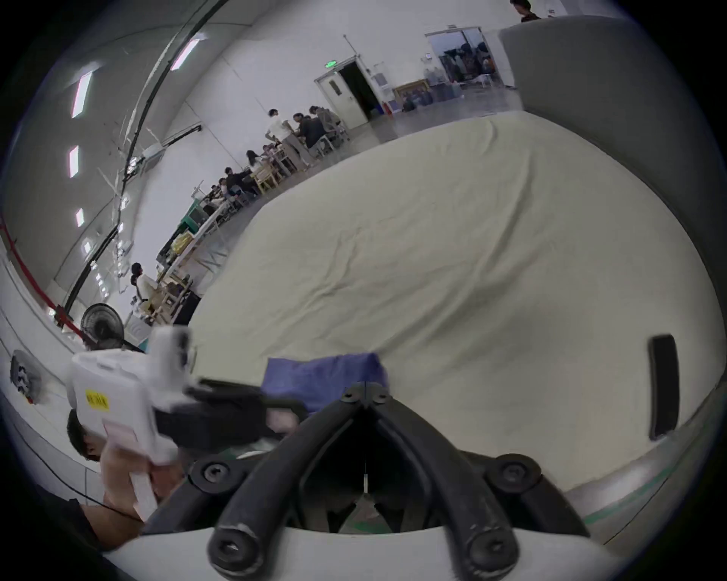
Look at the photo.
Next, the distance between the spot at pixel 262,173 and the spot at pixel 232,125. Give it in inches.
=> Approximately 149.2 in
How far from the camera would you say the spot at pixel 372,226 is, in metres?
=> Approximately 0.575 m
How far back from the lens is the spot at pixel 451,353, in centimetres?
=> Approximately 28.6 cm
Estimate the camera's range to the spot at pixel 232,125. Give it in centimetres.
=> Approximately 518.4 cm
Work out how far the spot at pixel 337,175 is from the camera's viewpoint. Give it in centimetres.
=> Approximately 105.8 cm
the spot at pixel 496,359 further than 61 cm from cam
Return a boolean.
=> False
